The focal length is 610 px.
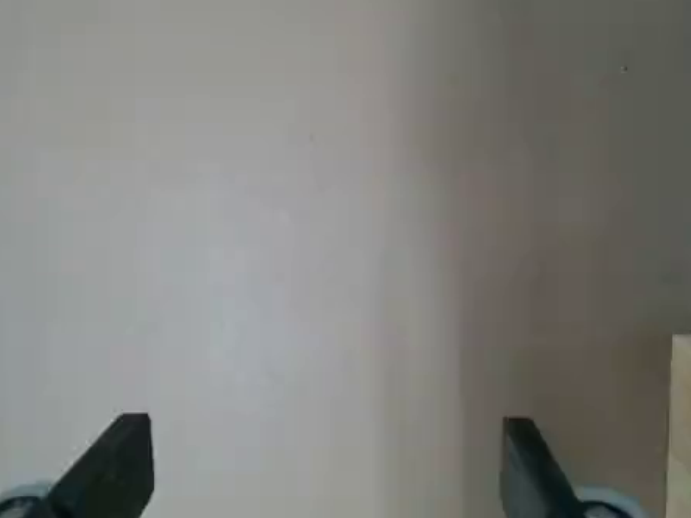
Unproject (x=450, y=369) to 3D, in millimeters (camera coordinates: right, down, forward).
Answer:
(105, 110, 608)

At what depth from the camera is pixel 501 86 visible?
54.9 centimetres

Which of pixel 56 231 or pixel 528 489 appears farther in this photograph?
pixel 56 231

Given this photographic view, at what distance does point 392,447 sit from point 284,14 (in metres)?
0.437

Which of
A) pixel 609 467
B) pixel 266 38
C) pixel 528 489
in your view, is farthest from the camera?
pixel 609 467

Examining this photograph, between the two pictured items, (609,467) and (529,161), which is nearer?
(529,161)

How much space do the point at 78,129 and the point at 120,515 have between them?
51.2 centimetres

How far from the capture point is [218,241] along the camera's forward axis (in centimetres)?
58.5

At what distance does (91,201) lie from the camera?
579 millimetres

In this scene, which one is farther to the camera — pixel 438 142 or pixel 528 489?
pixel 438 142

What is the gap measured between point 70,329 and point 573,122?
52.7cm

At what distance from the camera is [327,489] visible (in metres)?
0.638

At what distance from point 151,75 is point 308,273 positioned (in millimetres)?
235

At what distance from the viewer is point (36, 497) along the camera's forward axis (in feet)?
0.348

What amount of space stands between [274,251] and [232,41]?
199 millimetres

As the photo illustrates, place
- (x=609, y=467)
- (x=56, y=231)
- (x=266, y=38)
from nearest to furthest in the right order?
(x=266, y=38)
(x=56, y=231)
(x=609, y=467)

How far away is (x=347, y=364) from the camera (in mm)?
609

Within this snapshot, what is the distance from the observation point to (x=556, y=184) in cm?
56.7

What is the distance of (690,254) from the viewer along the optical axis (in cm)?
57.8

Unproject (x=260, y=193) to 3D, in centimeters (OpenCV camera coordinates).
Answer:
(-8.0, -6.3, 57.4)

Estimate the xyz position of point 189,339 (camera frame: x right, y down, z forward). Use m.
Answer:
(-0.155, 0.080, 0.606)

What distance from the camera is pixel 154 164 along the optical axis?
0.570m

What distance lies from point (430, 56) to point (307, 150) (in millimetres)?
142
